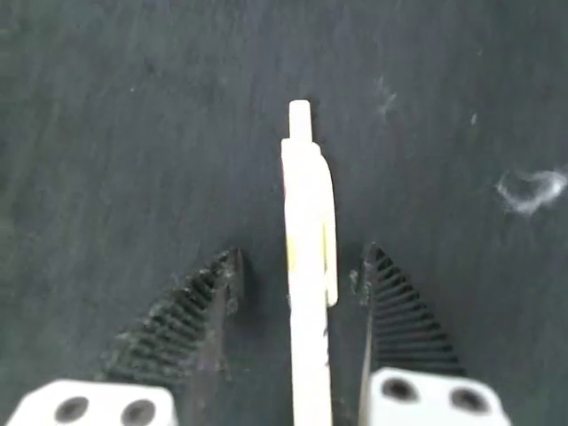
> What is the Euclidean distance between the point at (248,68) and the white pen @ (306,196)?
Looks like 45 millimeters.
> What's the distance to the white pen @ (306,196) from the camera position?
That's 131 millimeters.
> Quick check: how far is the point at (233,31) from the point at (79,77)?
~51 millimeters
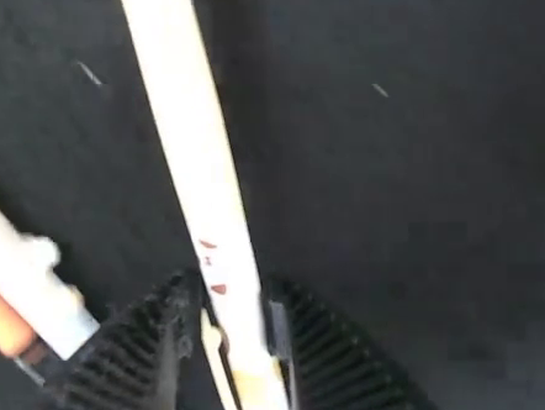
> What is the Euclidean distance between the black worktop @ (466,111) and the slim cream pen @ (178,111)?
Looks like 65 millimeters.
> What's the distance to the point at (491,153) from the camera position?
That's 131 millimeters.
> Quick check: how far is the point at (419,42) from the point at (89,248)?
~93 millimeters
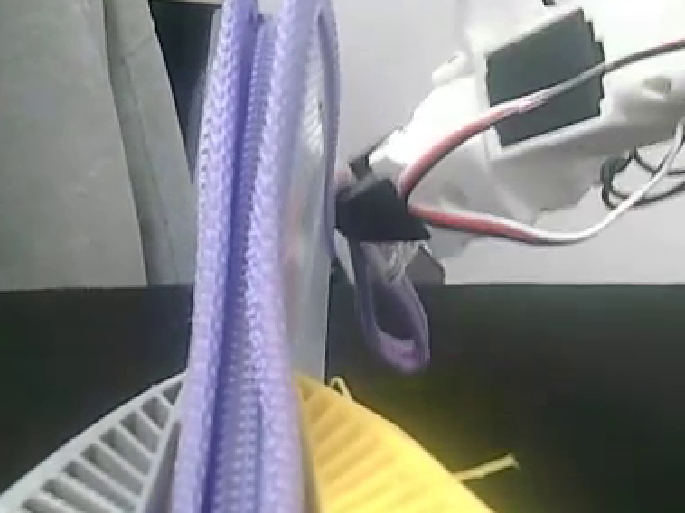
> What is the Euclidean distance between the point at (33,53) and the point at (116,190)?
Looks like 116 millimeters.
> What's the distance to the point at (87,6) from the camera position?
That's 568 millimeters.
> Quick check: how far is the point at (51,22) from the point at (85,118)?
~71 millimeters
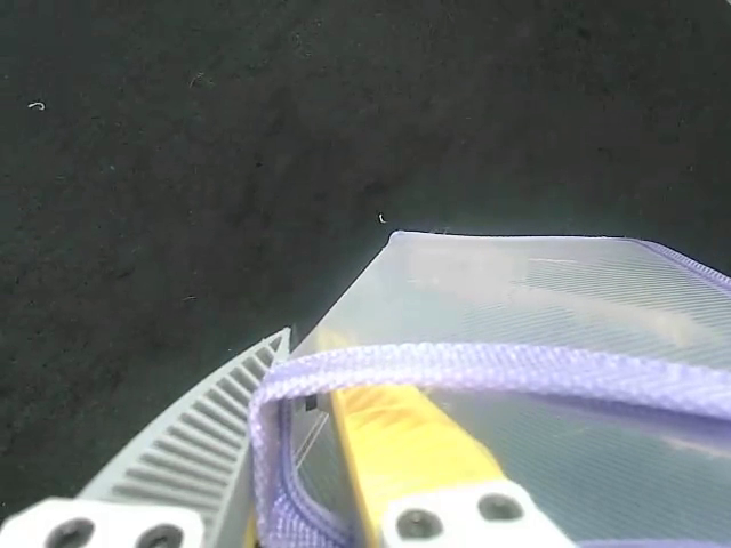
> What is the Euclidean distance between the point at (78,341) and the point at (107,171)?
Looks like 90 millimeters.
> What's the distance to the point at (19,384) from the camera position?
That's 266 millimeters.
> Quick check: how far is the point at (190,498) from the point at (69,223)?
~231 millimeters
